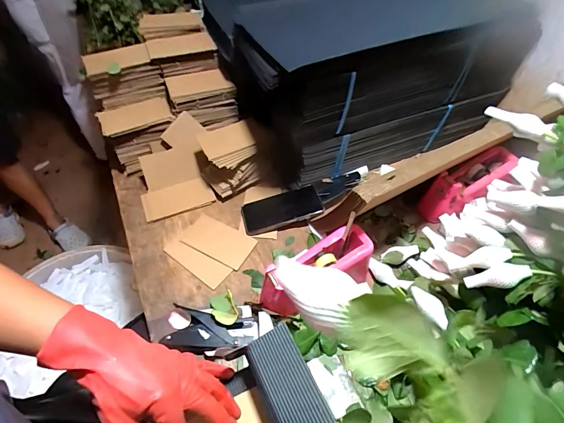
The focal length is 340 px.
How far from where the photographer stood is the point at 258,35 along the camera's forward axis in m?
0.842

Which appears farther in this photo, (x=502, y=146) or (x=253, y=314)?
(x=502, y=146)

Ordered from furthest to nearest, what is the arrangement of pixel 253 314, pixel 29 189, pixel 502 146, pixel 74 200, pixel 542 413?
pixel 74 200, pixel 29 189, pixel 502 146, pixel 253 314, pixel 542 413

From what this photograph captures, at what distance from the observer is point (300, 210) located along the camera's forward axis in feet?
2.289

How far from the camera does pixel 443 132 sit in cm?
82.9

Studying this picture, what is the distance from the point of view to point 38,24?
1.574 m

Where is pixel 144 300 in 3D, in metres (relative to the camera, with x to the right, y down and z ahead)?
(-0.248, 0.161, 0.610)

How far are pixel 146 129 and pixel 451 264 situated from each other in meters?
0.628

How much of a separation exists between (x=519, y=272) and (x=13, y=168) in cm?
186.5

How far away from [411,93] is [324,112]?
0.191 m

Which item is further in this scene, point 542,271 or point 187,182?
point 187,182

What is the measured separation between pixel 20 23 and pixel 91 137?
59.5 centimetres

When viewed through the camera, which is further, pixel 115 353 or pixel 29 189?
pixel 29 189

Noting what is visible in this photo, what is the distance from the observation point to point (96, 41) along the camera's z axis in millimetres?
1461

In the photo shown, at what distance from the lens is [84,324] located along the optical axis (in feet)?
1.157

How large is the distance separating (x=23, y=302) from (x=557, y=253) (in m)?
0.632

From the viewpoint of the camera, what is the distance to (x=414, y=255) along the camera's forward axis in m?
0.645

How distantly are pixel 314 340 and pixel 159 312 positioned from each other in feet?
0.885

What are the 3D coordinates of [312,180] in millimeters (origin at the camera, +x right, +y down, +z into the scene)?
(66, -69, 744)

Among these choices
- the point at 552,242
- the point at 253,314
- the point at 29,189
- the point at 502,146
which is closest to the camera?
the point at 552,242

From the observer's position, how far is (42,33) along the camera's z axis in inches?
62.32

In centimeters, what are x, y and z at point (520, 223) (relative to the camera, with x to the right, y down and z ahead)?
(33.2, 1.6, 47.2)

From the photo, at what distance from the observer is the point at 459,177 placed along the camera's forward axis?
0.699 meters
